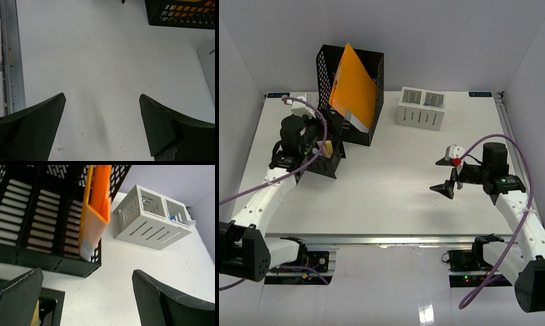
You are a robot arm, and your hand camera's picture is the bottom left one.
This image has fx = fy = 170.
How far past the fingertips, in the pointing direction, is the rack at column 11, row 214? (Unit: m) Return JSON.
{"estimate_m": 0.253}
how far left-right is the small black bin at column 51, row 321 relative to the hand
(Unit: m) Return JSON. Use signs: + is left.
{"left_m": 0.054}
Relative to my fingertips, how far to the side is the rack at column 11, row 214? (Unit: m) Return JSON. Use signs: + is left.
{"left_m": 0.198}
